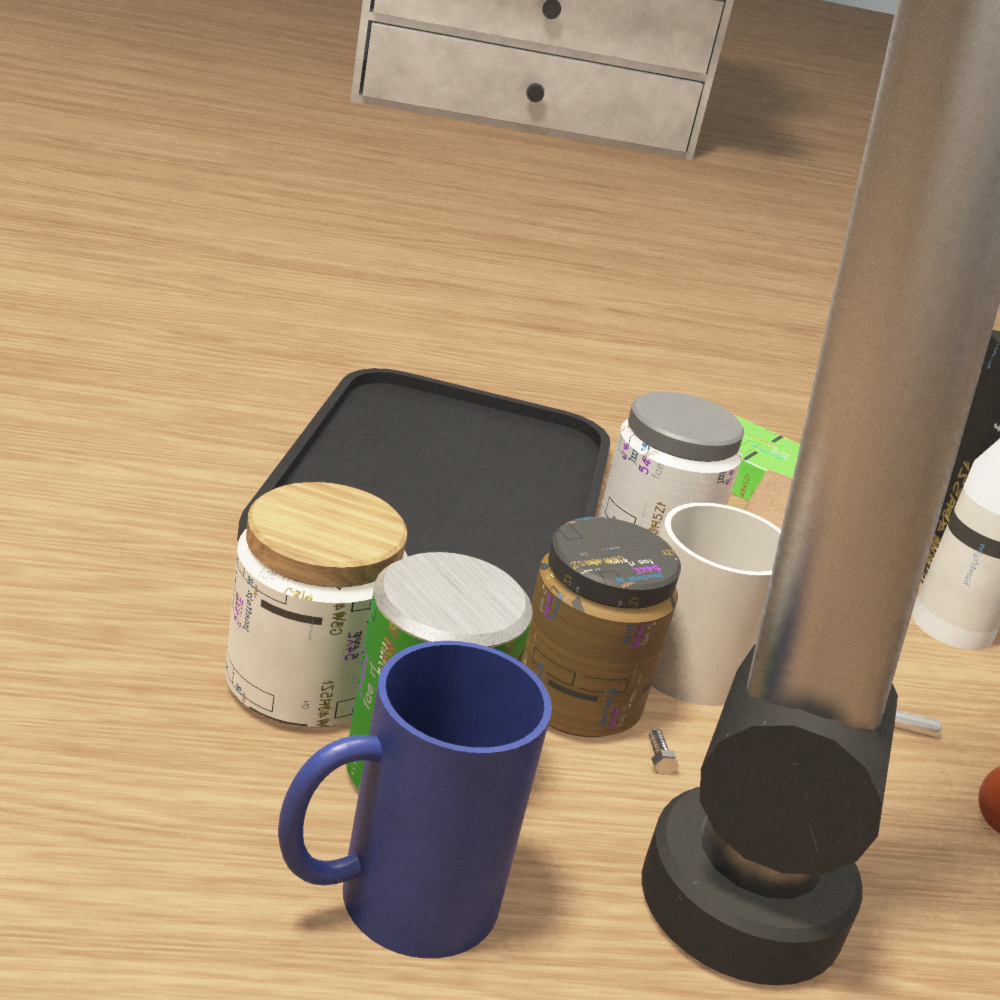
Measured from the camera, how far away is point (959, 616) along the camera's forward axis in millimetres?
820

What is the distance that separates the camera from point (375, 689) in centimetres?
57.2

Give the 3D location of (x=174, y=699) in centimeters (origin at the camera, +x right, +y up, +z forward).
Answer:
(-16.6, -10.2, 64.0)

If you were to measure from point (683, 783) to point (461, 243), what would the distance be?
854 millimetres

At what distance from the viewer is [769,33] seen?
11.855 feet

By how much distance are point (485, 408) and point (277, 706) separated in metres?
0.434

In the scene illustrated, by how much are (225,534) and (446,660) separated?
293 mm

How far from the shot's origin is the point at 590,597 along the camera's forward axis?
63.2 cm

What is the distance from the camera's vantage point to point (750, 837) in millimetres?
522

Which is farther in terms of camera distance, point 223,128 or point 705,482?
point 223,128

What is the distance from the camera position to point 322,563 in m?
0.590

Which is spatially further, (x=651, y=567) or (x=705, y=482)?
(x=705, y=482)

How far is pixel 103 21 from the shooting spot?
204.4 cm

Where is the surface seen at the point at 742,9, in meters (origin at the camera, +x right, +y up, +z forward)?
(0.783, 1.584, 4.044)

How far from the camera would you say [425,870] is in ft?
1.652

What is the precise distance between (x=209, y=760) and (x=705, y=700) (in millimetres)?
282

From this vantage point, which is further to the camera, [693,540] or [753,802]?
[693,540]

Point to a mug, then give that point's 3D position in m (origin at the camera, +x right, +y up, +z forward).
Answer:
[430,797], at (-0.027, -0.115, 0.486)

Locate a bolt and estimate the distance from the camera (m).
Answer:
(662, 753), 0.656 m
